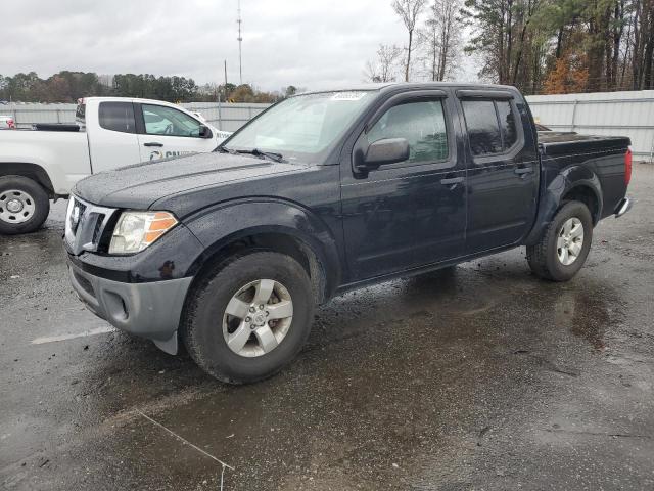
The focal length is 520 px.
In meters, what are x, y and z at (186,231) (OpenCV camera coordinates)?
(-0.76, -0.07, 2.80)

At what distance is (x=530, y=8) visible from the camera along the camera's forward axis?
137ft

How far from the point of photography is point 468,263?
5926 mm

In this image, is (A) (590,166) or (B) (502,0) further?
(B) (502,0)

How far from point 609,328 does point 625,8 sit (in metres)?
37.1

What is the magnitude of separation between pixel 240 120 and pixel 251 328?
21990 millimetres

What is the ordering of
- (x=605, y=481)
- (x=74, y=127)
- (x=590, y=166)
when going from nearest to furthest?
(x=605, y=481)
(x=590, y=166)
(x=74, y=127)

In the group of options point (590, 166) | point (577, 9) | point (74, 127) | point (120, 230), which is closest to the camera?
point (120, 230)

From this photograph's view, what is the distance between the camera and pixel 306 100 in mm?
4297

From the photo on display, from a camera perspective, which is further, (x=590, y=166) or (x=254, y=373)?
(x=590, y=166)

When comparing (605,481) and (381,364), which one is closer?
(605,481)

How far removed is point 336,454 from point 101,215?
1838 mm

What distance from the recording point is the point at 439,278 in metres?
5.34

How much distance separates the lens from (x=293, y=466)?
2463 mm

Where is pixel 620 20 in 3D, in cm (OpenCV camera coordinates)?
(1861, -1421, 3275)

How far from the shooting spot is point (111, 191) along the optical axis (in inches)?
119

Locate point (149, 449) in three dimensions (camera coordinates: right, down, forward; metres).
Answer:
(-0.89, 1.02, 2.59)

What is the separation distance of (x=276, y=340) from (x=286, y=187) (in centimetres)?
94

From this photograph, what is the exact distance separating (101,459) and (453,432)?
69.9 inches

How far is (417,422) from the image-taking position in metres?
2.81

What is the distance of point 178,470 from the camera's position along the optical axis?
2441 mm

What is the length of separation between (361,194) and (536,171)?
6.60ft

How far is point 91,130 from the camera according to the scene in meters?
7.57
